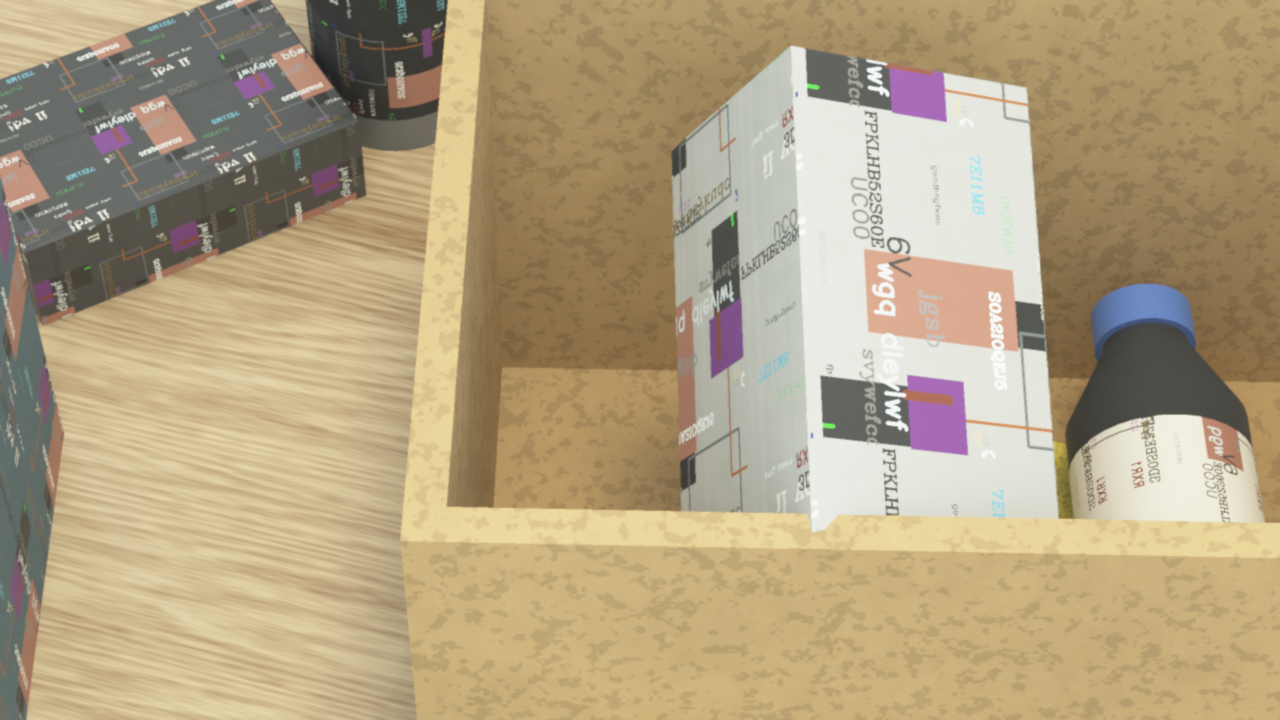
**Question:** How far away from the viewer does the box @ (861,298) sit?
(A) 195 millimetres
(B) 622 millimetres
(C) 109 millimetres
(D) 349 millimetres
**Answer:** B

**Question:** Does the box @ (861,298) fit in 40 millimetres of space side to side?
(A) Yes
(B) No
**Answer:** B

